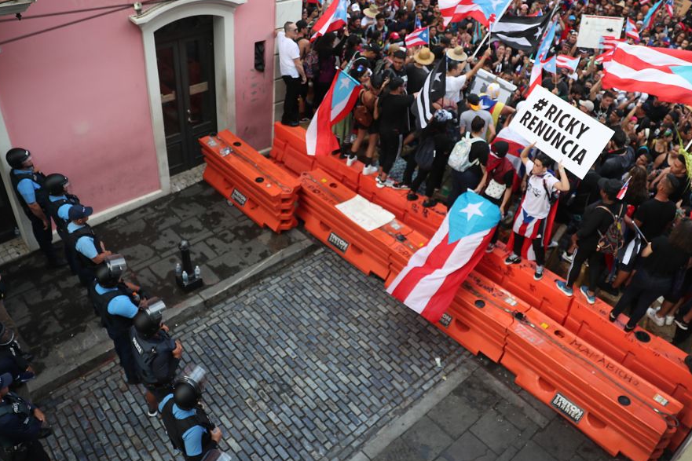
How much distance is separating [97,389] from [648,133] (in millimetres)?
9892

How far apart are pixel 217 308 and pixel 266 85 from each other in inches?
192

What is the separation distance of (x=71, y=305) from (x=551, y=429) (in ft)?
22.2

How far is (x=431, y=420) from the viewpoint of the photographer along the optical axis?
294 inches

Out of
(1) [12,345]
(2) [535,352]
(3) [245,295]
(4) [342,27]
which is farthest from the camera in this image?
(4) [342,27]

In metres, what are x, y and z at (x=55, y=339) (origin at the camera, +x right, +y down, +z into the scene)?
(-3.94, 1.48, 8.17)

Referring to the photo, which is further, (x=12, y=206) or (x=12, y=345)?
(x=12, y=206)

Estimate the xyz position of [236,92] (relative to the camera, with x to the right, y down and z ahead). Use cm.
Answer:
(-206, -259, 1117)

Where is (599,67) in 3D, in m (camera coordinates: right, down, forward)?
(6.31, -4.06, 14.71)

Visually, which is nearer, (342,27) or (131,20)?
(131,20)

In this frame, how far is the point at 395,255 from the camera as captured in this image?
8865mm

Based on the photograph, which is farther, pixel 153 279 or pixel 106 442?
pixel 153 279

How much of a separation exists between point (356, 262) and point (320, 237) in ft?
2.82

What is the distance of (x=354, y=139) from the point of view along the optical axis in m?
11.2

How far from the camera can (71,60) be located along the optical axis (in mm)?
8600

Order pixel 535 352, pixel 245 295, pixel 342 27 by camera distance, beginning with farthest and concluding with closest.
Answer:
pixel 342 27 → pixel 245 295 → pixel 535 352

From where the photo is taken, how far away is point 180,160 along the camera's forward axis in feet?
37.3

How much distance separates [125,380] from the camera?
770 centimetres

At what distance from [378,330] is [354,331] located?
1.13 feet

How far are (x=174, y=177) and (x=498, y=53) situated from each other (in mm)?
7932

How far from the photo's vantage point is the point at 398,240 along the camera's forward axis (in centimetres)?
912

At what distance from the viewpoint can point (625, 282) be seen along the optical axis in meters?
8.98

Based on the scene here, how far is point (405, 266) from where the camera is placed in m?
8.52
